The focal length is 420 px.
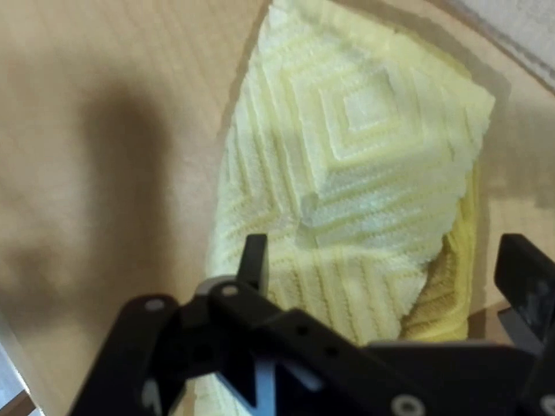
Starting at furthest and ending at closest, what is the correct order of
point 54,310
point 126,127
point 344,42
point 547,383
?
point 54,310 → point 126,127 → point 344,42 → point 547,383

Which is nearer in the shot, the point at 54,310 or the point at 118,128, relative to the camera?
the point at 118,128

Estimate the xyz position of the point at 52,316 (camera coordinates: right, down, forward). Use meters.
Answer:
(-0.140, 0.068, 0.276)

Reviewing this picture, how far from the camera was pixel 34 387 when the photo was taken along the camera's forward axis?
0.294 m

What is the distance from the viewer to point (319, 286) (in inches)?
7.03

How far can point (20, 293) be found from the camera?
27.5cm

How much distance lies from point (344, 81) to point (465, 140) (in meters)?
0.056

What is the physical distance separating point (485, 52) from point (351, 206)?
10.0 cm

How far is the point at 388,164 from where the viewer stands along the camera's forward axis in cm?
16.9

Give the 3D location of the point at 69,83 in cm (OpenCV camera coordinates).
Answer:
(-11.0, -6.6, 23.3)

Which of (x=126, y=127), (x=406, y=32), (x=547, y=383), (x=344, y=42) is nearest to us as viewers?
(x=547, y=383)

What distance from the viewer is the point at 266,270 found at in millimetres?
142

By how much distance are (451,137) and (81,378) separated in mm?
269

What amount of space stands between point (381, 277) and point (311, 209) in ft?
0.131

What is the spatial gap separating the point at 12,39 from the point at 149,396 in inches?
8.85

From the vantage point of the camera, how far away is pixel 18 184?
255 millimetres

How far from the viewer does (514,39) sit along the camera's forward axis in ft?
0.599

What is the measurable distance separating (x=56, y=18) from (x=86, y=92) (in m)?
0.038

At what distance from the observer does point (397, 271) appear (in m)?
0.168

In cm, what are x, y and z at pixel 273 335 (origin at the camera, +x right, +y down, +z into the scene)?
(-0.1, 2.7, 9.0)

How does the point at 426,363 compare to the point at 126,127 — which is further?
the point at 126,127

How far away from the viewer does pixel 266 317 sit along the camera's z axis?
0.102 metres

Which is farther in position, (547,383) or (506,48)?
(506,48)
